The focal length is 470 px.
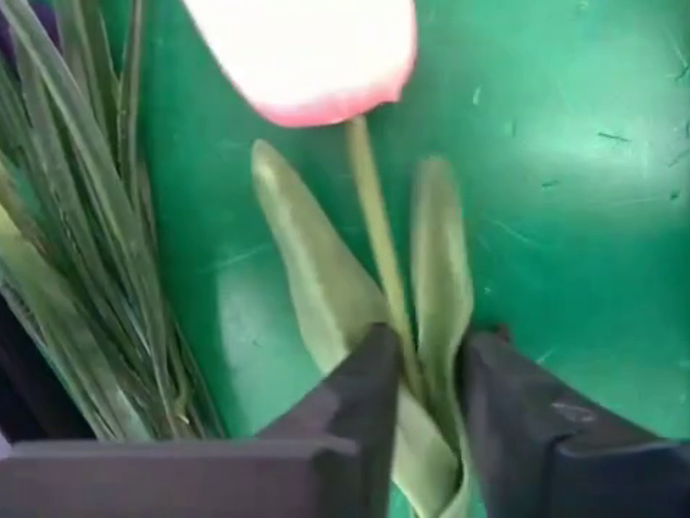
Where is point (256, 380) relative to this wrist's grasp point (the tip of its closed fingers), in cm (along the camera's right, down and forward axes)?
(-4.2, 1.1, 1.3)

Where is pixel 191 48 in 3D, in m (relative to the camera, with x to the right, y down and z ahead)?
(-0.032, -0.045, 0.102)

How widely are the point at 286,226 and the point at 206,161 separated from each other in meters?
0.025

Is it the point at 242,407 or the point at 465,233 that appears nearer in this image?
the point at 465,233

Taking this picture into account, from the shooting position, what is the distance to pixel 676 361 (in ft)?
0.318

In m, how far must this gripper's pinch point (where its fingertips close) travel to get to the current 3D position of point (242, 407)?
0.052

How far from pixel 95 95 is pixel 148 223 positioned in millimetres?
28

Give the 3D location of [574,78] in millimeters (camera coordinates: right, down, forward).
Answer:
(46, -36, 89)

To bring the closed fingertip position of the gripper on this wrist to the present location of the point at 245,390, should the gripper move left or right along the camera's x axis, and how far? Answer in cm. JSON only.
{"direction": "left", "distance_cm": 4.5}

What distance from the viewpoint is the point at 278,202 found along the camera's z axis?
0.329ft

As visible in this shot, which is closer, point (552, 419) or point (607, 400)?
point (552, 419)

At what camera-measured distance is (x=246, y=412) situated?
0.407ft

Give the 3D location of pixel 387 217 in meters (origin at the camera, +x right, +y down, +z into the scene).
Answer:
(0.009, -0.009, 0.100)

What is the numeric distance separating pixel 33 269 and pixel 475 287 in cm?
9.3

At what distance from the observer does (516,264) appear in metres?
0.100

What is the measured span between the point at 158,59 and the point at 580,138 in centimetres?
9.1

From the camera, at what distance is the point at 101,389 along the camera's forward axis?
0.105 metres

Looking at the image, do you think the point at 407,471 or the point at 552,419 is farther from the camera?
the point at 407,471

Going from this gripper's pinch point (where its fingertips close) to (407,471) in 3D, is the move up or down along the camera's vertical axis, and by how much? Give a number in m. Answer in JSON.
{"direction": "down", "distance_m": 0.027}

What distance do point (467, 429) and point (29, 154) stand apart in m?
0.108

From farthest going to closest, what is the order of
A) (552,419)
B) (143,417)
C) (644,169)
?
(143,417) > (644,169) > (552,419)

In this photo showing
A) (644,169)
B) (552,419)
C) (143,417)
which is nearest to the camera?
(552,419)

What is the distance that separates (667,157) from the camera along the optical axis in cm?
8.8

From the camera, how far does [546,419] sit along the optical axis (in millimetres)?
60

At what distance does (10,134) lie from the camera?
105mm

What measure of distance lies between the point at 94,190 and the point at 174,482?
0.288ft

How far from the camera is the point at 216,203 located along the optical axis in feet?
0.361
